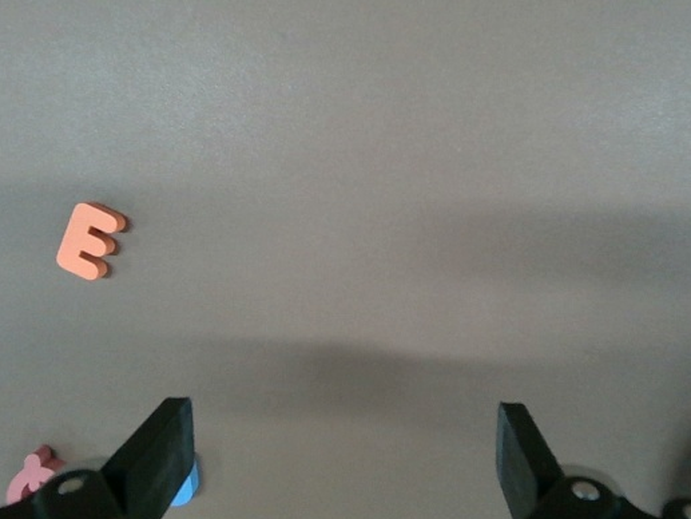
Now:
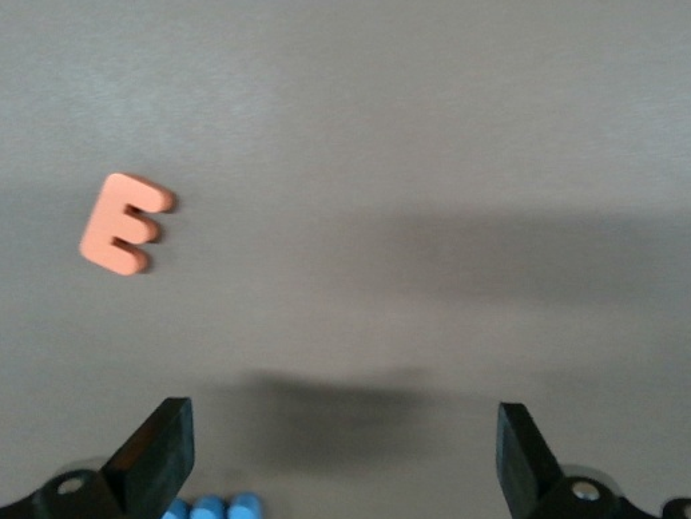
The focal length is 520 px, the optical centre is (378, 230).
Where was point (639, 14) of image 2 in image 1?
[487, 75]
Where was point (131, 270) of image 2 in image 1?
[95, 276]
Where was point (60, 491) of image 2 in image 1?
on the gripper
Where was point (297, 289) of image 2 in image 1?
[223, 291]
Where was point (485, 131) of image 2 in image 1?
[366, 169]
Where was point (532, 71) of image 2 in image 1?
[402, 121]
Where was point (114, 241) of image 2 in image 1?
[81, 254]
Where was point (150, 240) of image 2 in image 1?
[110, 253]
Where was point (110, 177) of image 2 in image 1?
[78, 205]
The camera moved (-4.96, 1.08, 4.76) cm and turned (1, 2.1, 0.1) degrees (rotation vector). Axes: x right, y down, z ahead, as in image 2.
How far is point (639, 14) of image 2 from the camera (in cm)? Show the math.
Match in image 1: (487, 75)
Lens distortion: small
With the camera's turn undone = (487, 75) rotated by (-1, -2.1, -0.1) degrees = (466, 86)
Parallax in x = 466 - 639 = -173 px
Pixels from centre = 466 - 378 = 88 px
Depth = (focal length * move right - pixels from centre * move ahead) / parallax = (520 * (-4.96) - 88 * 4.76) / (-173) = (-2579.2 - 418.88) / (-173) = -2998.08 / (-173) = 17.3 cm
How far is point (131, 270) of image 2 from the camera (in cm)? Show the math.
Match in image 1: (95, 276)
Lens distortion: small
With the camera's turn undone = (95, 276) rotated by (-1, -2.1, -0.1) degrees = (69, 287)
Parallax in x = 69 - 131 = -62 px
Pixels from centre = 69 - 378 = -309 px
Depth = (focal length * move right - pixels from centre * move ahead) / parallax = (520 * (-4.96) - (-309) * 4.76) / (-62) = (-2579.2 - (-1470.84)) / (-62) = -1108.36 / (-62) = 17.9 cm
